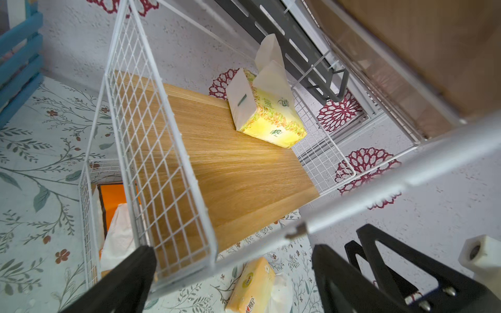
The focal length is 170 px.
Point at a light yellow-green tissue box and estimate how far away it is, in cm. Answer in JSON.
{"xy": [265, 115], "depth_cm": 23.4}
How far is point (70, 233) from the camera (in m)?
0.273
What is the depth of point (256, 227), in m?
0.176
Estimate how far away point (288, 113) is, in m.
0.264
